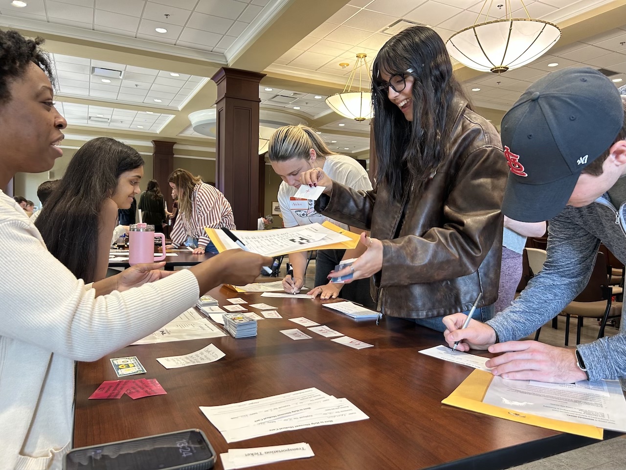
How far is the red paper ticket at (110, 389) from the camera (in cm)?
89.2
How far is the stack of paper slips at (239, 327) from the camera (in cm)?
128.2
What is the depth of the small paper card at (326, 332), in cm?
134.5
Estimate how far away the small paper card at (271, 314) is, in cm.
157.0
